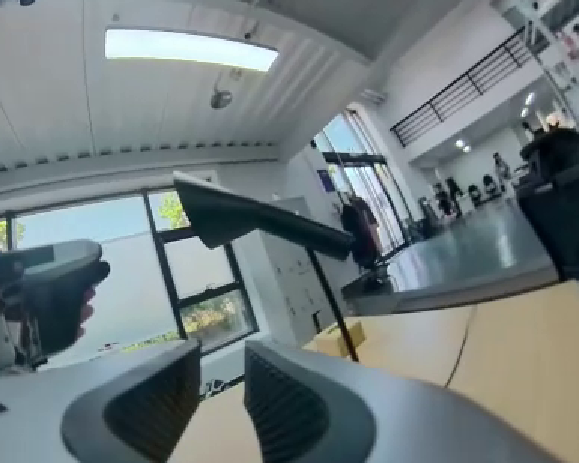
Prompt: Depth order question: does the spot at (337, 199) come after the spot at (65, 217) going away from the camera?
1: No
2: Yes
Response: 2

Prompt: The spot at (315, 29) is it farther from camera than the spot at (286, 160)?
1: Yes
2: No
Response: 2

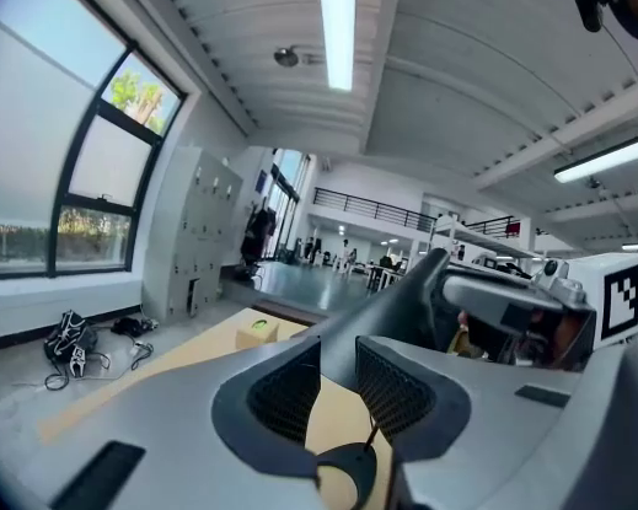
Prompt: Depth order question: does the spot at (177, 175) come after the spot at (430, 200) going away from the camera?
1: Yes
2: No
Response: 2

Prompt: The spot at (173, 320) is it farther from camera than the spot at (298, 257)?
1: No
2: Yes
Response: 1

